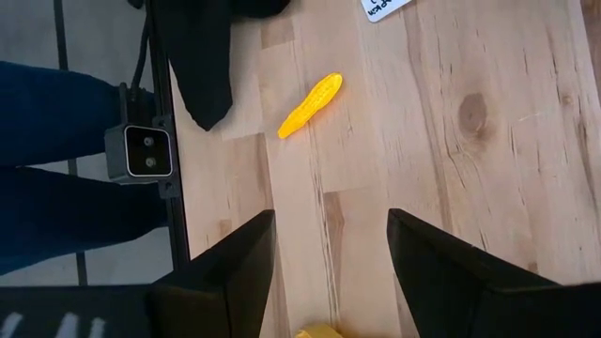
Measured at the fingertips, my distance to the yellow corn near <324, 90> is 138 mm.
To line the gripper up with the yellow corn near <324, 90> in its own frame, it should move 2 mm right and 31 mm up.
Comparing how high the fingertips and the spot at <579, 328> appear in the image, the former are higher.
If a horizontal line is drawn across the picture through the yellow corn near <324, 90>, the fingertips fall below it.
